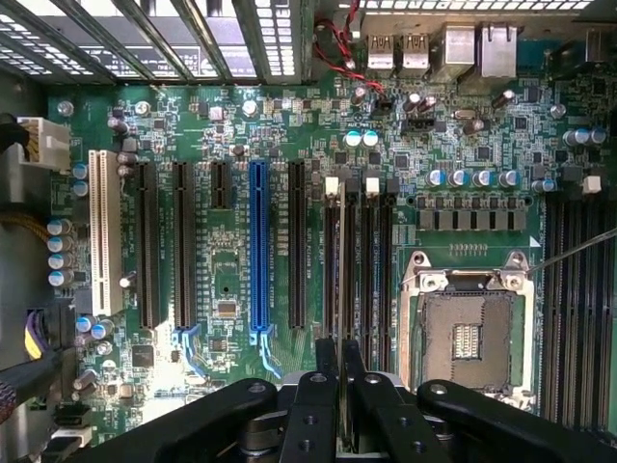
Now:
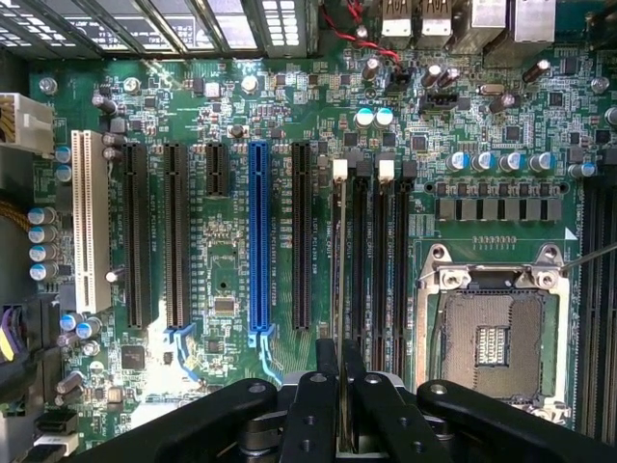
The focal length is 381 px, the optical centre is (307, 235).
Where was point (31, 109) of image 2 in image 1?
[52, 131]
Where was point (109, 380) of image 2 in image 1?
[120, 377]
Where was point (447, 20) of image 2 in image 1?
[425, 55]
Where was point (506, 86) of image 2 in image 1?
[477, 111]
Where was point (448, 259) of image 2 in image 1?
[428, 265]
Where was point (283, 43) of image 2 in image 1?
[281, 73]
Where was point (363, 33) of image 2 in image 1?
[352, 64]
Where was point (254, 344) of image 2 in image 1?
[254, 342]
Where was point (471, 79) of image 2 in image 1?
[447, 105]
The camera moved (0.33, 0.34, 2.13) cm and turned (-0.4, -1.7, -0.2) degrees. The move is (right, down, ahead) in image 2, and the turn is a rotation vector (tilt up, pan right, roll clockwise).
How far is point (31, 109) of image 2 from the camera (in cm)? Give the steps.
Match in image 1: (52, 131)
Lens distortion: small
Corrected for the turn = (52, 131) rotated by (0.4, 1.7, 0.2) degrees = (68, 129)
Disparity in x = 68 - 31 = 37 px
Pixels from centre = 68 - 307 = -239 px
Depth = (focal length × move right - pixels from centre × move ahead) / disparity = (381 × 0.33 - (-239) × 2.13) / 37 = (125.73 - (-509.07)) / 37 = 634.8 / 37 = 17.2 cm
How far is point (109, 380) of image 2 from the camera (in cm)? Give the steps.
Match in image 1: (120, 377)
Lens distortion: small
Corrected for the turn = (120, 377) rotated by (0.4, 1.7, 0.2) degrees = (134, 371)
Disparity in x = 134 - 109 = 25 px
Pixels from centre = 134 - 307 = -173 px
Depth = (focal length × move right - pixels from centre × move ahead) / disparity = (381 × 0.33 - (-173) × 2.13) / 25 = (125.73 - (-368.49)) / 25 = 494.22 / 25 = 19.8 cm
